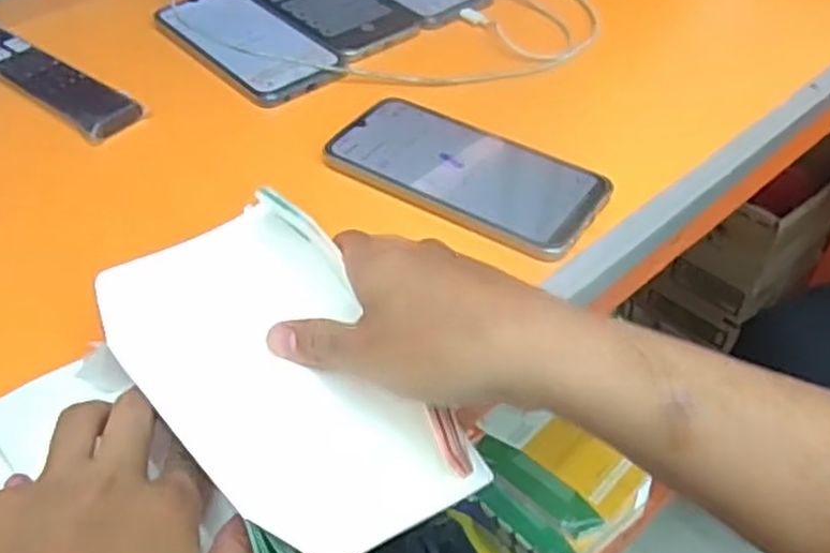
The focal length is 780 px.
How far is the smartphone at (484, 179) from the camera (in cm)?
48.7
